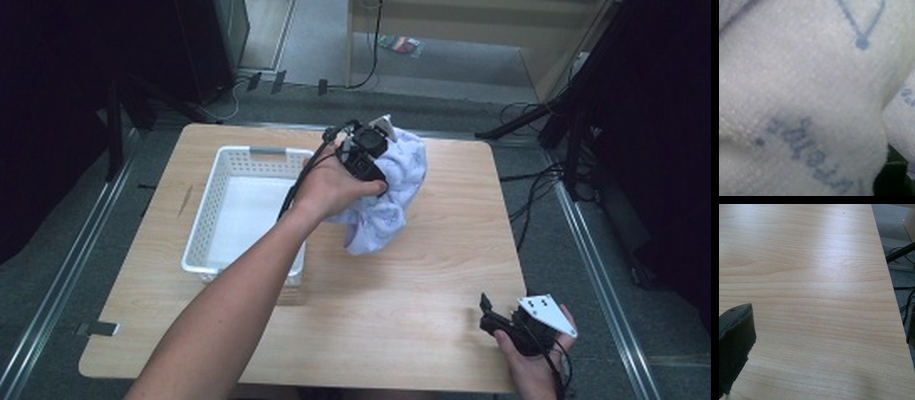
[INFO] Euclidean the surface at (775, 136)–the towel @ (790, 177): 0.9 centimetres
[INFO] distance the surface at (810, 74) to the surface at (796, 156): 1.7 centimetres
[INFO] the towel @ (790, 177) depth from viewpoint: 6.7 centimetres
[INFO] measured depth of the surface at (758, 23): 6.9 centimetres
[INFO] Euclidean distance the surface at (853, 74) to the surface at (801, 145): 1.8 centimetres
